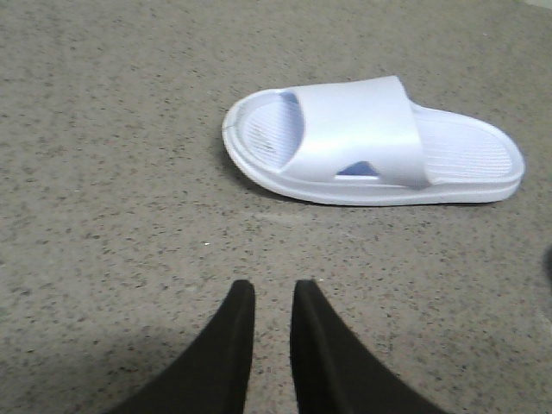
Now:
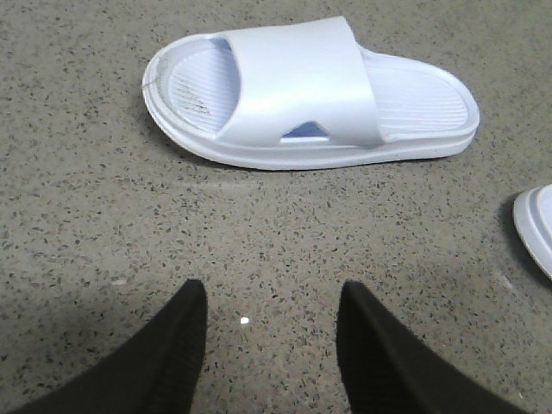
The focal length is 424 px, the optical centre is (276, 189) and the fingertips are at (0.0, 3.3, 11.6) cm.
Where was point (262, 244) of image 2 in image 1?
[314, 268]
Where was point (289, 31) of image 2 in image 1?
[347, 87]
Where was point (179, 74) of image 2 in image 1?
[253, 120]
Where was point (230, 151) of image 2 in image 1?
[291, 184]
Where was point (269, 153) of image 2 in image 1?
[324, 188]
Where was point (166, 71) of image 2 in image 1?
[243, 117]
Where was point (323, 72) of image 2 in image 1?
[375, 121]
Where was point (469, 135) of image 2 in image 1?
[514, 183]
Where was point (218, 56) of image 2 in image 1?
[285, 107]
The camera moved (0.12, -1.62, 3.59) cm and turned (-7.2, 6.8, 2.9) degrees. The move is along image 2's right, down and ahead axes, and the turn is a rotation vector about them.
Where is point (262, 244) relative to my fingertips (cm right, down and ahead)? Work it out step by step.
Same point in image 1: (314, 268)
Lens distortion: small
With the camera's turn undone = (314, 268) rotated by (7.2, -6.8, -2.9) degrees = (266, 213)
Parallax in y = 213 - 244 = -31 px
Pixels from centre = 213 - 189 = 24 px
Depth = (focal length * move down - pixels from centre * move ahead) / parallax = (424 * (-1.62) - 24 * 3.59) / (-31) = (-686.88 - 86.16) / (-31) = -773.04 / (-31) = 24.9 cm
Right of the camera = (x - centre x) * depth / focal length = (262 - 276) * 24.9 / 424 = -0.8 cm
Down from the camera = (y - centre y) * depth / focal length = (244 - 189) * 24.9 / 424 = 3.2 cm
Offset = (right, down, depth) - fingertips = (-0.8, 3.2, 24.9) - (0.0, 3.3, 11.6) = (-0.8, -0.1, 13.3) cm
Between the fingers? no
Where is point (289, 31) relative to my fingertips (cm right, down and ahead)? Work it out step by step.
Same point in image 1: (347, 87)
Lens distortion: small
With the camera's turn undone = (347, 87) rotated by (7.2, -6.8, -2.9) degrees = (291, 28)
Parallax in y = 28 - 31 = -3 px, too small to triangulate
Depth ~ 26.5 cm
Right of the camera = (x - centre x) * depth / focal length = (289 - 276) * 26.5 / 424 = 0.8 cm
Down from the camera = (y - centre y) * depth / focal length = (31 - 189) * 26.5 / 424 = -9.9 cm
Offset = (right, down, depth) - fingertips = (0.8, -9.9, 26.5) - (0.0, 3.3, 11.6) = (0.8, -13.2, 14.9) cm
Between the fingers? no
